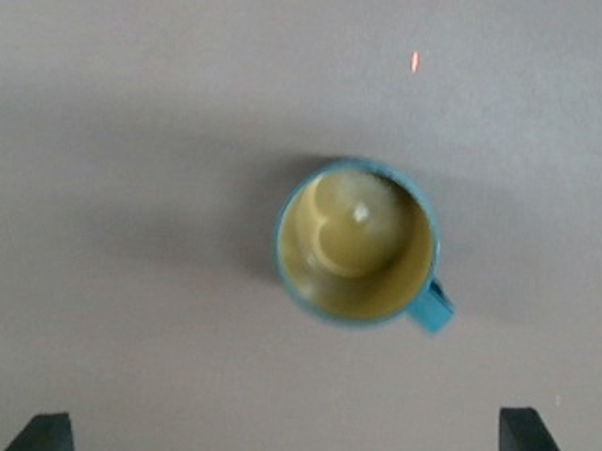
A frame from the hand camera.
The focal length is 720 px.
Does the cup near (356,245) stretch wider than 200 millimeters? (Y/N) N
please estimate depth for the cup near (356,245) 447 millimeters
